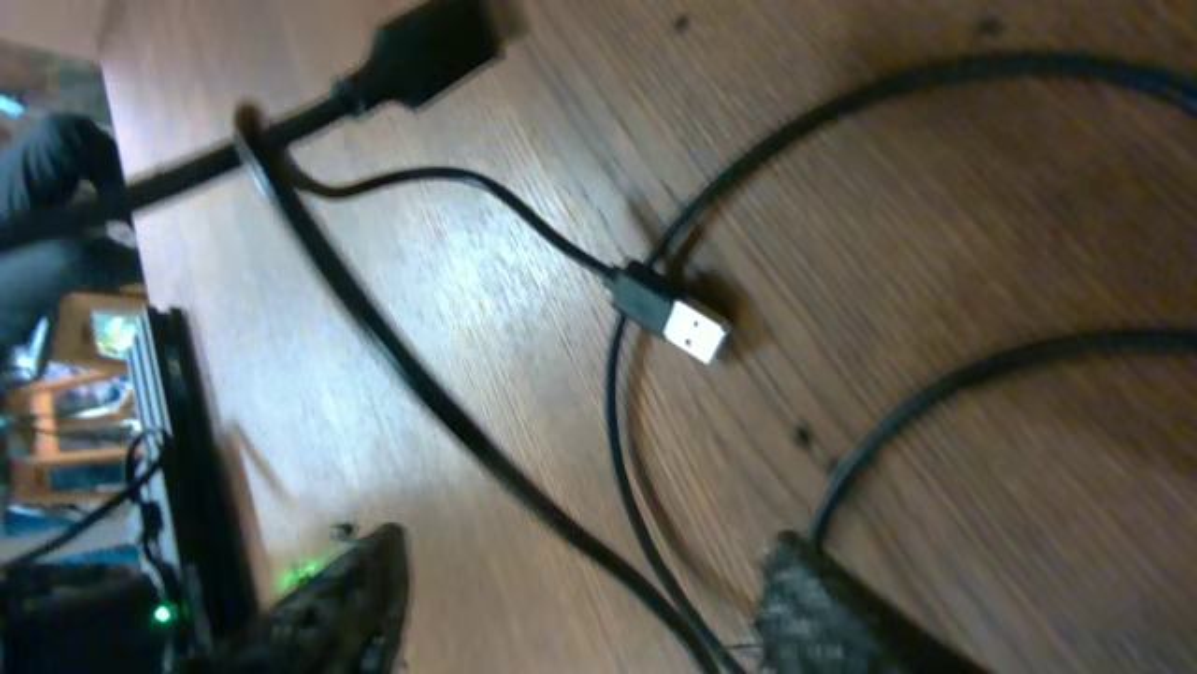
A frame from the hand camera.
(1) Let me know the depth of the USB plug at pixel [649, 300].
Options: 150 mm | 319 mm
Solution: 150 mm
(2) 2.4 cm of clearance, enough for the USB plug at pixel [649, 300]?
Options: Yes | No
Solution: Yes
